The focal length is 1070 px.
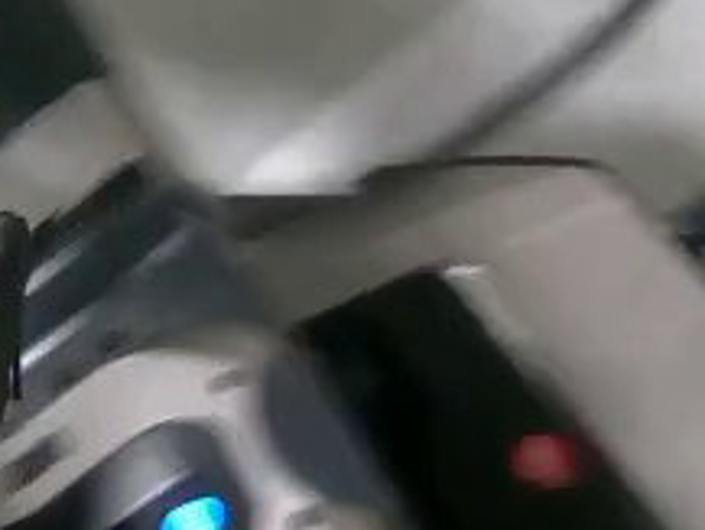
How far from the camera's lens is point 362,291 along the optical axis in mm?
739

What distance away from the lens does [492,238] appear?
756 millimetres

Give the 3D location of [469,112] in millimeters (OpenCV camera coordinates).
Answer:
(100, -130, 908)

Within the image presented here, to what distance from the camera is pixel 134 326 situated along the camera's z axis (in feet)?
1.557

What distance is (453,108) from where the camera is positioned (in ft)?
3.006

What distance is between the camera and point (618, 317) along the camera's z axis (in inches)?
28.01

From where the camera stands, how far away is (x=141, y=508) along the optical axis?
438mm

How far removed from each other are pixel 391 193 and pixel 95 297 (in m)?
0.353

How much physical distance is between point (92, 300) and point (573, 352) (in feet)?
1.138

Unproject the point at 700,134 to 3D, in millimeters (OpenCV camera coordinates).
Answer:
(262, -98, 796)

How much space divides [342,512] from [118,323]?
0.131 m

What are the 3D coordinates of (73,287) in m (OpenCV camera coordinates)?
(-0.124, 0.010, 0.474)

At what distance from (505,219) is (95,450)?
39.9cm

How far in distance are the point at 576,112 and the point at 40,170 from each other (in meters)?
0.488

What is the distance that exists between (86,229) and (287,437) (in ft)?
0.426

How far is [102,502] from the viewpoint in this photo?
43.9 centimetres

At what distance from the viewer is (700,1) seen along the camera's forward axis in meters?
0.828

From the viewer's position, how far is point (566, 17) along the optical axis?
2.895 feet

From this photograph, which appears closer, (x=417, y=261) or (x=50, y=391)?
(x=50, y=391)
